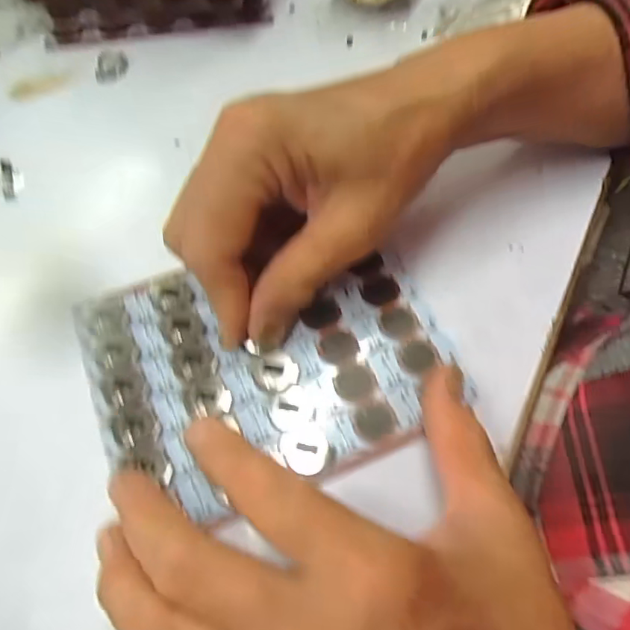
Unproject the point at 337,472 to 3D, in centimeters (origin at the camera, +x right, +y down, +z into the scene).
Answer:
(0.9, 6.3, 20.1)

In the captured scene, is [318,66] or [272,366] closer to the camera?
[272,366]

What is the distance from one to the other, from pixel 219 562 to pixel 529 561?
3.82 inches

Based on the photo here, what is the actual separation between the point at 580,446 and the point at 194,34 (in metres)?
0.331

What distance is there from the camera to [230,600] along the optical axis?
143mm

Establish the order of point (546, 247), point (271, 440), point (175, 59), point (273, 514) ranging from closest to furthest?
point (273, 514) → point (271, 440) → point (546, 247) → point (175, 59)

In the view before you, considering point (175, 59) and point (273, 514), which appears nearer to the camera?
point (273, 514)

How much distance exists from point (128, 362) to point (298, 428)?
0.260 ft

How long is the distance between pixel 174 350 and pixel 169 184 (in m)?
0.178

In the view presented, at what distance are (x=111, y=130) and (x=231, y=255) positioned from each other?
7.95 inches

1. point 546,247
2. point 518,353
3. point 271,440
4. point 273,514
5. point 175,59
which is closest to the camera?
point 273,514

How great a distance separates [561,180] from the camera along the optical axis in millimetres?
278

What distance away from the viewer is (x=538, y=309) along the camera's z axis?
235 mm

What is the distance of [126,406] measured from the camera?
0.207 m

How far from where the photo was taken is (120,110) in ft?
1.071

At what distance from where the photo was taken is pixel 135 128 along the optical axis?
1.098 ft

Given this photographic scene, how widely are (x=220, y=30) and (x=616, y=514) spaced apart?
0.351 metres

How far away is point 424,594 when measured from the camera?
136 millimetres

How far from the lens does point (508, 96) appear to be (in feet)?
0.679

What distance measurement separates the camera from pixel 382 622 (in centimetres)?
13.2

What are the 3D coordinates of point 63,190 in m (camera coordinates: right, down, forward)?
(-0.170, -0.084, 0.341)

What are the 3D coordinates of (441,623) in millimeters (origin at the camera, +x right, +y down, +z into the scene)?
(34, 82, 135)

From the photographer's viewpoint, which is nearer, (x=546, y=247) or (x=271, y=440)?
(x=271, y=440)
